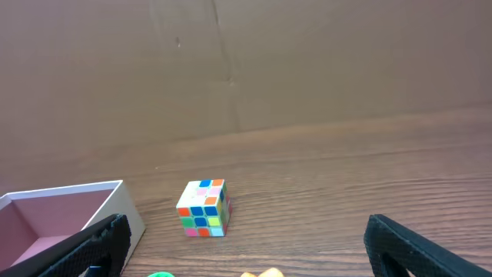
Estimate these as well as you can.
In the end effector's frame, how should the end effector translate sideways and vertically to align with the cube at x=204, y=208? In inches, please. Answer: Left by 2.1 inches; down by 5.7 inches
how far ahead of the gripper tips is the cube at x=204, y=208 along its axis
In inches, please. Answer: 7.2 inches
